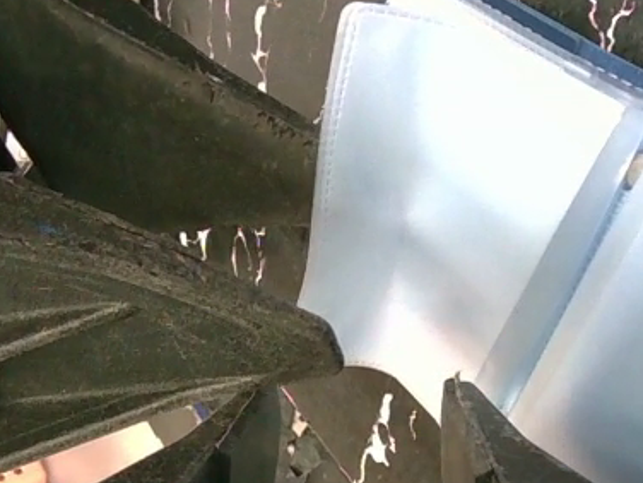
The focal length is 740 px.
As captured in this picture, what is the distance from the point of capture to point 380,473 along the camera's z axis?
0.738ft

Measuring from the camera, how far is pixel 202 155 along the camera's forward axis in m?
0.159

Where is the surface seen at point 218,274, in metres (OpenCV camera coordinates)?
(-0.016, 0.006, 0.121)

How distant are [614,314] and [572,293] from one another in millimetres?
12

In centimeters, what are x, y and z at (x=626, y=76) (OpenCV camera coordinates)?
(5.6, -3.0, 13.3)

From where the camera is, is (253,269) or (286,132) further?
(253,269)

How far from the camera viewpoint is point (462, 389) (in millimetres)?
129

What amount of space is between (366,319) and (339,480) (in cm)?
10.7

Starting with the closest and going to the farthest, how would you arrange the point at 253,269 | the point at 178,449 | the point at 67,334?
the point at 178,449, the point at 67,334, the point at 253,269

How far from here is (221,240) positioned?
0.293m

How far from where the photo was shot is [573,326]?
132 millimetres

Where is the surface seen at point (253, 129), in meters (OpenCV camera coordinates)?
(-0.013, -0.022, 0.153)

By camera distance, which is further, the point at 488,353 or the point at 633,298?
the point at 488,353

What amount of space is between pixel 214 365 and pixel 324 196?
0.138 feet

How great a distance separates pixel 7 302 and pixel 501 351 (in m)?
0.092

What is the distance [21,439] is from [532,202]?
10.4 cm

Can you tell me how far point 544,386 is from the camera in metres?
0.139

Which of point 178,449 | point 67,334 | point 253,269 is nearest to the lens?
point 178,449

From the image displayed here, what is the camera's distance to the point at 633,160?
121mm

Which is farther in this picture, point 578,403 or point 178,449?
point 578,403

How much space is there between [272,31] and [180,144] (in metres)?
0.094

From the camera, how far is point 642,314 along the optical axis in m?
0.115

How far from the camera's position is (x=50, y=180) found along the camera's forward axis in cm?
17.3
